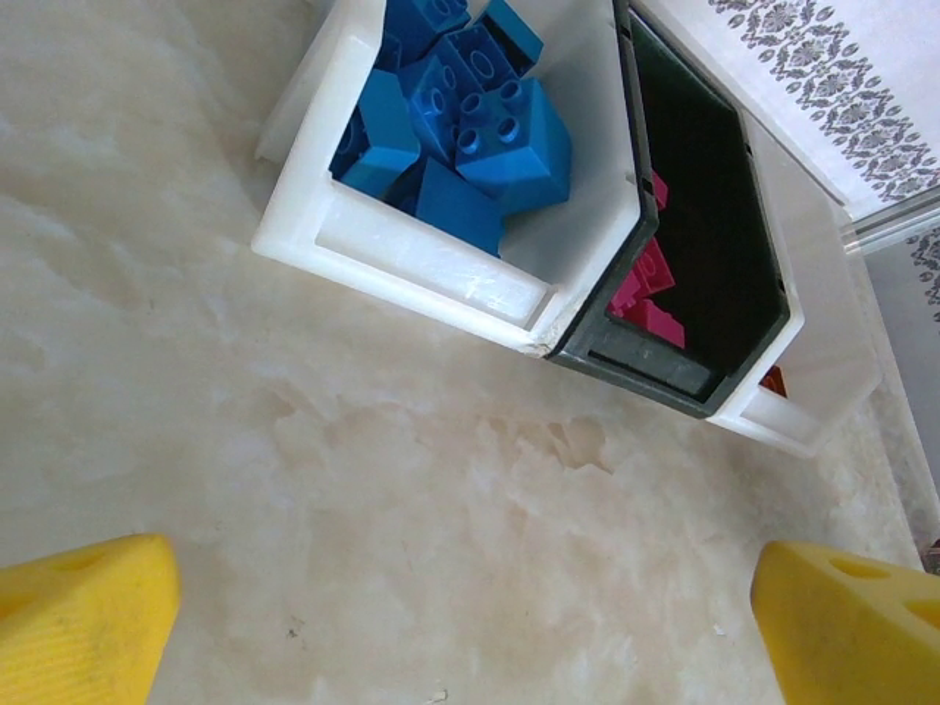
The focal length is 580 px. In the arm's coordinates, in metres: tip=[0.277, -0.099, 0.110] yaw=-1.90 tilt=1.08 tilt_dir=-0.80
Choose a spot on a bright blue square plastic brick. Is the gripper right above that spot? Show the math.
Bright blue square plastic brick: pixel (422, 28)
Going straight down, the gripper lands at: (241, 595)
Offset right in the image: about 0.021 m
Offset up in the image: about 0.214 m
Image right, in the arm's axes = (cos(yaw), sin(yaw)) = (cos(-1.90), sin(-1.90)) = (-0.323, -0.946)
Image up, in the arm's axes = (-sin(yaw), cos(yaw)) = (0.946, -0.323)
Move = offset right * image right + offset up * image up = 0.021 * (-0.323, -0.946) + 0.214 * (0.946, -0.323) = (0.196, -0.089) m
New position = tip + move = (0.277, -0.099) + (0.196, -0.089) = (0.473, -0.188) m
Length of the move = sqrt(0.196^2 + (-0.089)^2) = 0.215 m
Lined up (within 0.02 m)? 0.215 >= 0.02, so no
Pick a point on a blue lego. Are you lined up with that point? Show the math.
Blue lego: pixel (514, 140)
Going straight down, the gripper lands at: (241, 595)
Offset right in the image: about 0.049 m
Offset up in the image: about 0.153 m
Image right, in the arm's axes = (cos(yaw), sin(yaw)) = (cos(-1.90), sin(-1.90)) = (-0.323, -0.946)
Image up, in the arm's axes = (-sin(yaw), cos(yaw)) = (0.946, -0.323)
Move = offset right * image right + offset up * image up = 0.049 * (-0.323, -0.946) + 0.153 * (0.946, -0.323) = (0.129, -0.096) m
New position = tip + move = (0.277, -0.099) + (0.129, -0.096) = (0.406, -0.195) m
Length of the move = sqrt(0.129^2 + (-0.096)^2) = 0.161 m
Lined up (within 0.02 m)? 0.161 >= 0.02, so no
